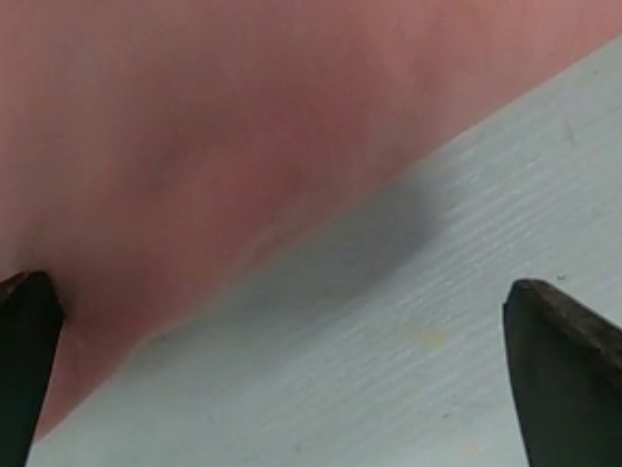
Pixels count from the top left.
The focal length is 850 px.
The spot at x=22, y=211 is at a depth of 0.141 m.
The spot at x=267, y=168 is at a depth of 0.151 m.
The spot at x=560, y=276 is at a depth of 0.187 m.
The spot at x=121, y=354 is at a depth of 0.162 m.
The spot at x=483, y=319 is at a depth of 0.186 m.
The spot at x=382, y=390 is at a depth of 0.188 m.
